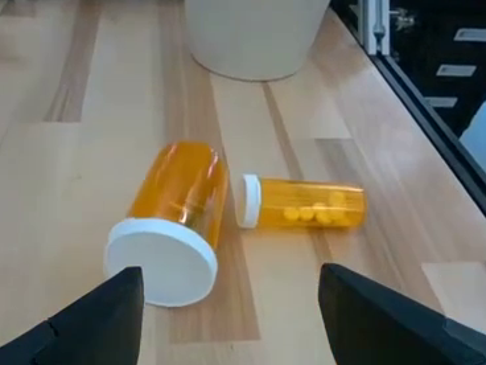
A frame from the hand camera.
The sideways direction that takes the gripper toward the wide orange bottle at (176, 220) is left.
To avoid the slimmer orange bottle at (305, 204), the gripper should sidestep left.
